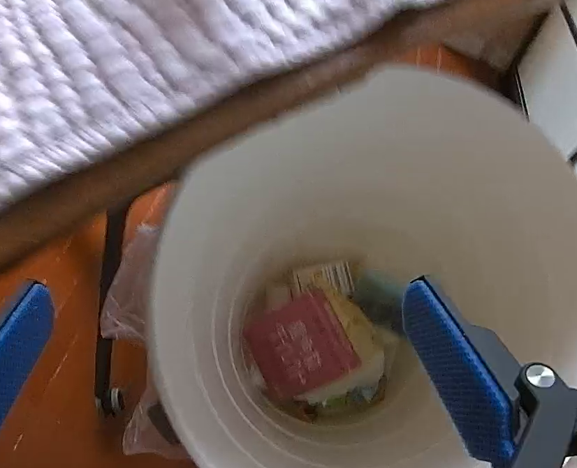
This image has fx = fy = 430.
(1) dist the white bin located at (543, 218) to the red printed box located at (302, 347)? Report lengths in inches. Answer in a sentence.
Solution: The distance is about 9.1 in.
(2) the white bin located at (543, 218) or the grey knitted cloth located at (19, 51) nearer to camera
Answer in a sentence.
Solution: That's the grey knitted cloth.
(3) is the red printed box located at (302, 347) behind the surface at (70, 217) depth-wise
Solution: yes
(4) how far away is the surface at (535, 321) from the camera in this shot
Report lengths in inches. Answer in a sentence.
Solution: It's 10.0 in away.
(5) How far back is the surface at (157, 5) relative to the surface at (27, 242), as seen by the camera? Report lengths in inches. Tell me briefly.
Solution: By about 1.1 in.
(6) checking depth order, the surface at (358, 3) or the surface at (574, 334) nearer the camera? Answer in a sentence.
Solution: The surface at (358, 3) is closer.
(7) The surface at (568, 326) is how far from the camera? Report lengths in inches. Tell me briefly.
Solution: Around 8.9 in.
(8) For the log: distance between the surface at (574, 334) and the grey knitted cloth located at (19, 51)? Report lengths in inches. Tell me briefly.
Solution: 12.6 in or so.
